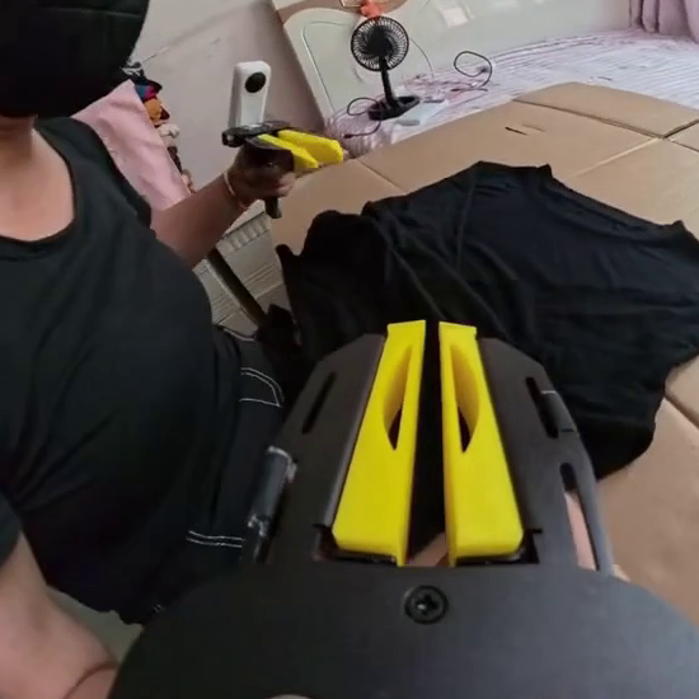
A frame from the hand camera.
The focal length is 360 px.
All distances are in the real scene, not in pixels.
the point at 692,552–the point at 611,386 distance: 158 millimetres
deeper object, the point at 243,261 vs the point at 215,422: The point at 243,261
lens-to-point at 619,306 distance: 299 millimetres
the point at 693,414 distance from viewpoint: 213 millimetres
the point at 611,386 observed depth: 253 millimetres
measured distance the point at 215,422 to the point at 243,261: 1061 millimetres
